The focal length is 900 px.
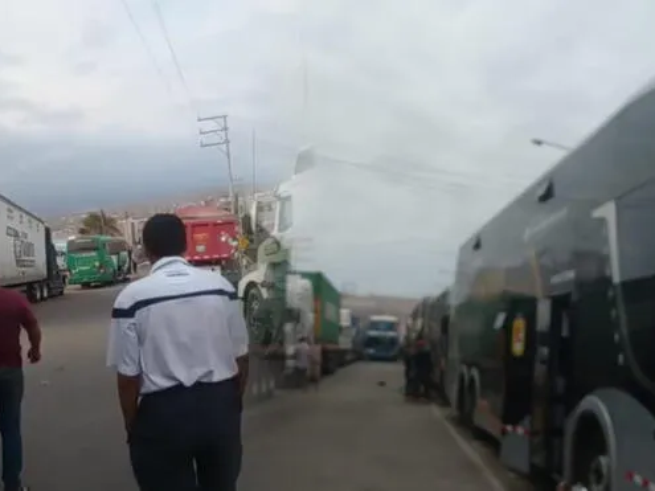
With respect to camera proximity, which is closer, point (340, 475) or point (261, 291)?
point (340, 475)

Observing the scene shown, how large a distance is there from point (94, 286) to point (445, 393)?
1544 inches

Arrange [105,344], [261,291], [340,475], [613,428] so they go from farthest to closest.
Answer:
[105,344]
[261,291]
[340,475]
[613,428]

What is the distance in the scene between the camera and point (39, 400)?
10.6 meters

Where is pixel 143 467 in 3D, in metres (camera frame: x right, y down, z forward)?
(-0.71, 0.86, 3.50)

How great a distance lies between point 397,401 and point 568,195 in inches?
126

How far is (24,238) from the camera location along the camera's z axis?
2970 centimetres

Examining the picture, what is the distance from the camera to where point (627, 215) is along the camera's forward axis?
15.6ft

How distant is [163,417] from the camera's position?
3464mm

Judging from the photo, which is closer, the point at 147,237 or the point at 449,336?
the point at 147,237

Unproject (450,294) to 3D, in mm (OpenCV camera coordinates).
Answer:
(1221, 486, 8913)

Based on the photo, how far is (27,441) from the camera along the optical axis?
27.2 ft

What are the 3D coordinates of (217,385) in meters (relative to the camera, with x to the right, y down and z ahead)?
(-0.43, 0.55, 3.55)

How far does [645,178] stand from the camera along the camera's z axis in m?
4.63

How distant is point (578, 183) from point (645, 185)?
1.34 meters

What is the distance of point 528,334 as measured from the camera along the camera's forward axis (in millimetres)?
6754

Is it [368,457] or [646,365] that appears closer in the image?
[646,365]

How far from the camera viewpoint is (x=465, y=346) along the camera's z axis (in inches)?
354

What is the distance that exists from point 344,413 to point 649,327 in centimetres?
463

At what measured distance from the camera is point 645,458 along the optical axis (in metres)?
4.38

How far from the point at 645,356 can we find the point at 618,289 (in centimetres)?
53

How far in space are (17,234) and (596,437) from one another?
2571cm

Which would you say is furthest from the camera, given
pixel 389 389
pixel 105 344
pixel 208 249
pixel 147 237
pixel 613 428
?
pixel 208 249
